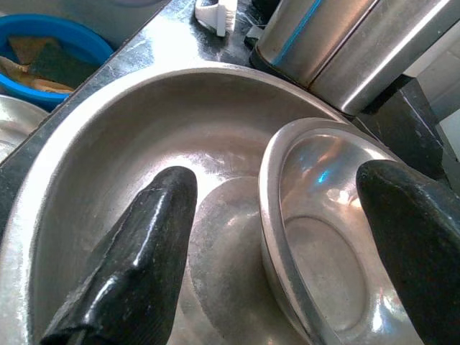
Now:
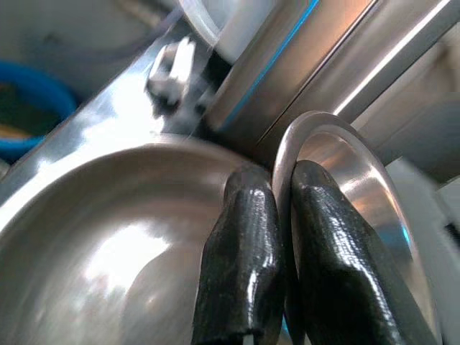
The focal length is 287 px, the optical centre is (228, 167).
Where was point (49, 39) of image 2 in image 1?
out of view
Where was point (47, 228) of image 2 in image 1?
[110, 147]
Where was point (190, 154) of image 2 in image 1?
[247, 80]
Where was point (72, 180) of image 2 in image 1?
[130, 99]
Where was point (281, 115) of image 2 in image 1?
[345, 40]
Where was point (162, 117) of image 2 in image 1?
[211, 49]
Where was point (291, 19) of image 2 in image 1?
out of view
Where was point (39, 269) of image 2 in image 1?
[105, 187]
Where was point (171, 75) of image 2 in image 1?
[219, 3]
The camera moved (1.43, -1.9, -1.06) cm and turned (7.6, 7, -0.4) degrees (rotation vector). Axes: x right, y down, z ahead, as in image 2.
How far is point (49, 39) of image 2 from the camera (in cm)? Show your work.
In image 1: out of view, so can't triangulate
Depth ≈ 38.1 cm
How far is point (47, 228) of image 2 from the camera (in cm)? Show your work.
In image 1: (110, 147)
Lens distortion: small
Corrected for the turn = (110, 147) rotated by (-7.6, -7, 0.4) degrees = (67, 184)
Parallax in y = 184 - 228 = -44 px
Pixels from centre = 184 - 167 = 17 px
Depth = (focal length · move down - pixels from centre · move ahead) / parallax = (287 · (-1.9) - 17 · (-1.06)) / (-44) = (-545.3 - (-18.02)) / (-44) = -527.28 / (-44) = 12.0 cm
